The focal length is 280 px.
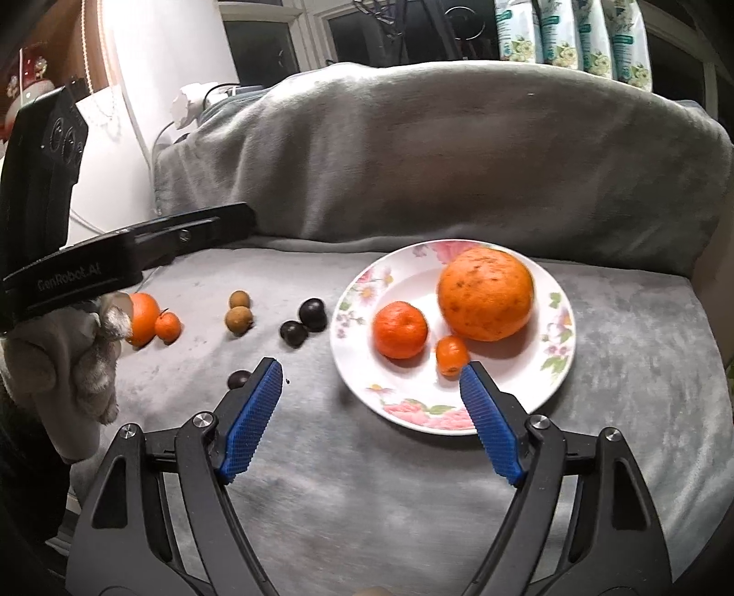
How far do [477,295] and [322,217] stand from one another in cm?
22.0

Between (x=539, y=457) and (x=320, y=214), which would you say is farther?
(x=320, y=214)

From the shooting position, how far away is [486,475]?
0.419ft

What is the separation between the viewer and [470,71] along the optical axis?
170 mm

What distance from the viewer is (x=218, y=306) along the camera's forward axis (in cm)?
30.6

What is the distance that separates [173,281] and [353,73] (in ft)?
1.310

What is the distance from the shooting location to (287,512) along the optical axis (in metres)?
0.129

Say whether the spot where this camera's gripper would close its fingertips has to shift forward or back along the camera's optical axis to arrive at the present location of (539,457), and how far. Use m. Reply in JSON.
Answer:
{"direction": "back", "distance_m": 0.074}

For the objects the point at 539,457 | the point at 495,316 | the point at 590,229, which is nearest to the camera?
the point at 539,457

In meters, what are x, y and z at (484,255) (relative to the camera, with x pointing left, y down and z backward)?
(-0.080, -0.023, -0.183)

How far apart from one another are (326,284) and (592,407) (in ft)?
0.874

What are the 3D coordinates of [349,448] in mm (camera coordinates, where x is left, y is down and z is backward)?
(13, 102, -161)

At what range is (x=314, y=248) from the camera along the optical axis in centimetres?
35.5

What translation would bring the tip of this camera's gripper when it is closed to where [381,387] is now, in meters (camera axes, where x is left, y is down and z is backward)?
(-0.007, 0.025, -0.040)

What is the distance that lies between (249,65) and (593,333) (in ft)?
3.268

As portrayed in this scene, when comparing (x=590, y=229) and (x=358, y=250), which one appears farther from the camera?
(x=358, y=250)

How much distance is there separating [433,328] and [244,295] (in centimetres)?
19.9

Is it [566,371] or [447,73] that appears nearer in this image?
[566,371]

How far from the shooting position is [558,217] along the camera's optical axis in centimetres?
22.2

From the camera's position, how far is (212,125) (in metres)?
0.270

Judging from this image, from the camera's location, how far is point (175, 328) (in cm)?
27.8

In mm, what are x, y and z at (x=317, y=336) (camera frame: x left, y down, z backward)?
(45, 41, -243)

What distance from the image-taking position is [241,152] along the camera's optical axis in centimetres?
28.5

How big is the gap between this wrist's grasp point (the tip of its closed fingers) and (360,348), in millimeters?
71

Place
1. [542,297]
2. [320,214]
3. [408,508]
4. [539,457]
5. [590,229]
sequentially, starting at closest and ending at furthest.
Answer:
1. [539,457]
2. [408,508]
3. [542,297]
4. [590,229]
5. [320,214]

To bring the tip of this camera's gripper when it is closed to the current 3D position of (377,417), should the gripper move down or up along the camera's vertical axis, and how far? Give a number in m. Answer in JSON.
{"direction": "down", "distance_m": 0.049}

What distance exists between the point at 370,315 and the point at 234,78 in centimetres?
69.8
